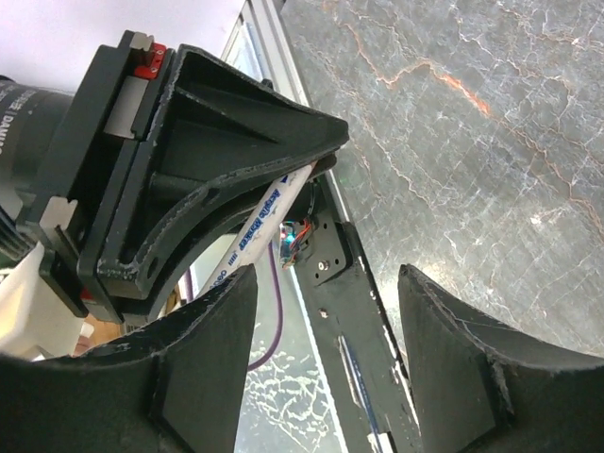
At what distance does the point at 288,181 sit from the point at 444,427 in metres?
0.119

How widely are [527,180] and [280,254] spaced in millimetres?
301

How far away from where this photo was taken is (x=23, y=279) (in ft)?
0.403

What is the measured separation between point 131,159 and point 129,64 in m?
0.041

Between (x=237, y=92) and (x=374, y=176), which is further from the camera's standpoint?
(x=374, y=176)

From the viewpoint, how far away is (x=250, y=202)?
18.3 cm

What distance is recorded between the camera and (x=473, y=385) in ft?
0.227

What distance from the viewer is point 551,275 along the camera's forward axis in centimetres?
24.0

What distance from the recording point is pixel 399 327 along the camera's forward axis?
1.156 feet

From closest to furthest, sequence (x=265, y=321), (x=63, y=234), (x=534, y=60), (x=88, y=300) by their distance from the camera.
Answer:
1. (x=63, y=234)
2. (x=88, y=300)
3. (x=534, y=60)
4. (x=265, y=321)

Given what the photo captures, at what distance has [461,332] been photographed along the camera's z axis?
0.083 metres

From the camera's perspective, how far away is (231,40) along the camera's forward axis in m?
0.614

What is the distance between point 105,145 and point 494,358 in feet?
0.441

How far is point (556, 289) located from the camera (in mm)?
238

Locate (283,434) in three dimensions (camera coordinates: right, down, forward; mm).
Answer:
(-23, 272, 533)

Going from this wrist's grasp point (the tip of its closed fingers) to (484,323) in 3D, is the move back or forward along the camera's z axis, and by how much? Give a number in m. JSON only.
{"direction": "back", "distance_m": 0.061}

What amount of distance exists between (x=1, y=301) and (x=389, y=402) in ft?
1.073

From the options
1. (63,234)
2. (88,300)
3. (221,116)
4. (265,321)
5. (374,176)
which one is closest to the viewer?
(63,234)

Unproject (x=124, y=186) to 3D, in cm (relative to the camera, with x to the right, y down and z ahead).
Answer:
(-5.7, -1.3, 13.5)

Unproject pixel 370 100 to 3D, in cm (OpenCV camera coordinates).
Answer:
(6.3, -11.6, 37.1)

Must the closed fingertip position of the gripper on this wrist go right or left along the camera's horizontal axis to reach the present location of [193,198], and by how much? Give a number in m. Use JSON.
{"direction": "left", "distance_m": 0.046}

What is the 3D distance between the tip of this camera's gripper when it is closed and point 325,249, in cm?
27.8

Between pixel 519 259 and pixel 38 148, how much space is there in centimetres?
26.2

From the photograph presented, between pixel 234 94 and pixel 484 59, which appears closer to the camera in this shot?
pixel 234 94

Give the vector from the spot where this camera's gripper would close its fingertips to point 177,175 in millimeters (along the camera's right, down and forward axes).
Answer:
(-55, -36, 6)

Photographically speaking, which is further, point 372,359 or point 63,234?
point 372,359

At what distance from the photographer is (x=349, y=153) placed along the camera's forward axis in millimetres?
400
